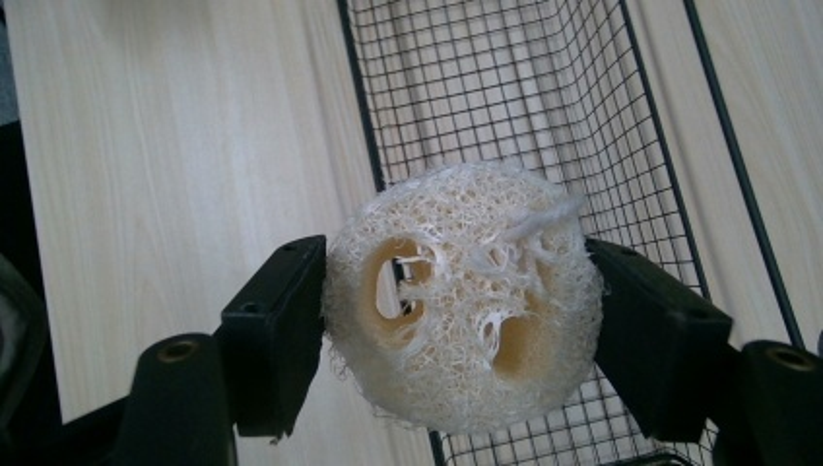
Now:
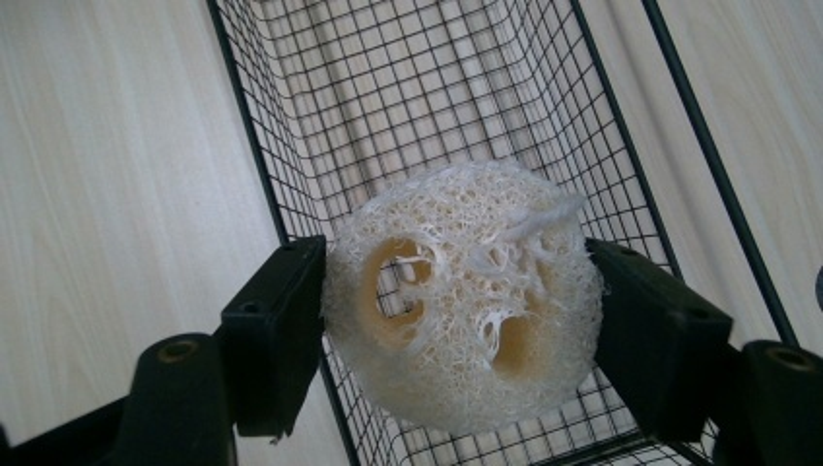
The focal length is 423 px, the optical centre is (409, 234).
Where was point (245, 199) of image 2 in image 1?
[329, 212]
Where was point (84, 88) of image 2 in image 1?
[196, 98]
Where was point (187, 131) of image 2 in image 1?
[283, 146]
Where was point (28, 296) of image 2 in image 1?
[124, 276]
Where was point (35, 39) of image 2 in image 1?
[159, 52]
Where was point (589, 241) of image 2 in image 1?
on the gripper
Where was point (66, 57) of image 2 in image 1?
[184, 70]
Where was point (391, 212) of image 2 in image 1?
moved
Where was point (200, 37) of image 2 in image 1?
[304, 67]
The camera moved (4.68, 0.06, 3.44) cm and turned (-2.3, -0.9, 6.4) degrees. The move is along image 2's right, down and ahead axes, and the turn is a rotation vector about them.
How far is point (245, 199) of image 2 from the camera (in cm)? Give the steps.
Same point in image 1: (329, 212)
Lens distortion: small
With the camera's turn undone = (329, 212) rotated by (2.3, 0.9, -6.4) degrees = (333, 204)
Shift in x = 333 - 245 = 88 px
Pixels from centre = 333 - 409 = -76 px
Depth = (focal length · move right - pixels from centre · move ahead) / shift = (423 · 4.68 - (-76) · 3.44) / 88 = (1979.64 - (-261.44)) / 88 = 2241.08 / 88 = 25.5 cm
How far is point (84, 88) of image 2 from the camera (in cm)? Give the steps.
Same point in image 1: (196, 98)
Lens distortion: small
With the camera's turn undone = (196, 98) rotated by (2.3, 0.9, -6.4) degrees = (187, 105)
Shift in x = 187 - 84 = 103 px
Pixels from centre = 187 - 409 = -222 px
Depth = (focal length · move right - pixels from centre · move ahead) / shift = (423 · 4.68 - (-222) · 3.44) / 103 = (1979.64 - (-763.68)) / 103 = 2743.32 / 103 = 26.6 cm
